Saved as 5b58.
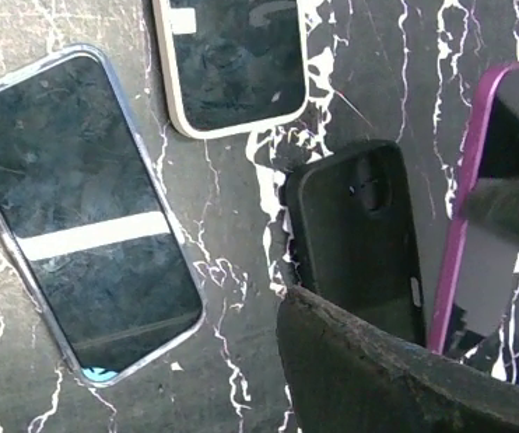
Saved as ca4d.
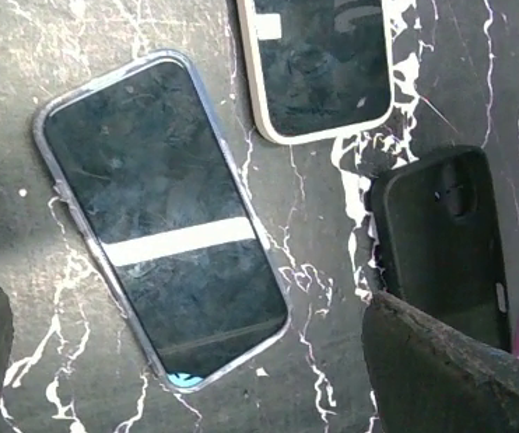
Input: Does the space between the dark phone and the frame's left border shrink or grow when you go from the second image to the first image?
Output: shrink
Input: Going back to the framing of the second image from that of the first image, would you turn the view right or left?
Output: left
